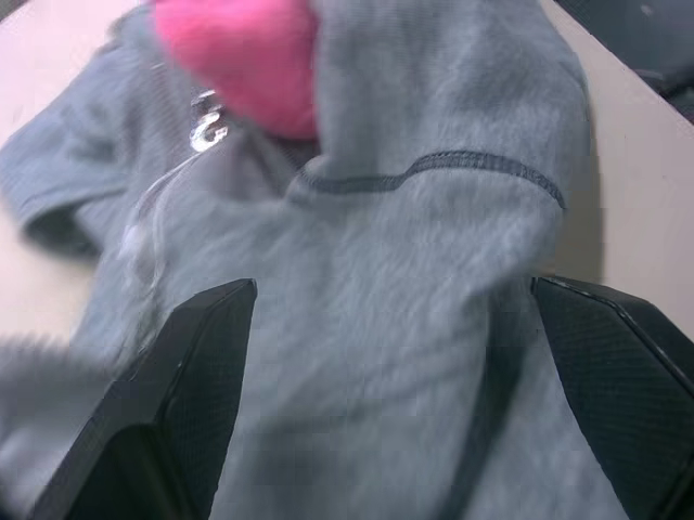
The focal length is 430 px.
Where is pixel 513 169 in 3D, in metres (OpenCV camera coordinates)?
(0.040, -0.022, 0.103)

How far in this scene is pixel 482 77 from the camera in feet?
0.37

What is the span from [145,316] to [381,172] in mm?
86

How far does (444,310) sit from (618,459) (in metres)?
0.04

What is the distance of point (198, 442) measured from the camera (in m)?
0.07

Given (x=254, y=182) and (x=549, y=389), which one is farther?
(x=254, y=182)

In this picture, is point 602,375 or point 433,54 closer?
point 602,375

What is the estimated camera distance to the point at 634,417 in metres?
0.07

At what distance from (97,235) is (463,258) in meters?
0.15

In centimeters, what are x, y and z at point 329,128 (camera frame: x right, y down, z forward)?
(-0.5, -3.8, 12.2)

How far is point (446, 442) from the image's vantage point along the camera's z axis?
0.290ft

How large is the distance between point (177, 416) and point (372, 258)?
0.07 metres

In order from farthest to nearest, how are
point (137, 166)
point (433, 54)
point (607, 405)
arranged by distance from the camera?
point (137, 166)
point (433, 54)
point (607, 405)

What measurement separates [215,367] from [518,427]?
0.07 meters

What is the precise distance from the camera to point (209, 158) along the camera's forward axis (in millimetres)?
156

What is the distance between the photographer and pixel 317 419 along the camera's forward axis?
0.10m

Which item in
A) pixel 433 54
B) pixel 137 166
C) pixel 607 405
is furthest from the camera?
pixel 137 166

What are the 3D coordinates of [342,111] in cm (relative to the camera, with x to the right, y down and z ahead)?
(-0.1, -4.2, 11.9)

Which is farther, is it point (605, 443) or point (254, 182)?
point (254, 182)

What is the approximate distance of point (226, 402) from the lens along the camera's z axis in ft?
0.26

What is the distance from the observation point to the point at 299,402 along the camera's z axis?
4.04 inches

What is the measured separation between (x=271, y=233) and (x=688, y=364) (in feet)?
0.35

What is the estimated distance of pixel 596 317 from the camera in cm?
7.8
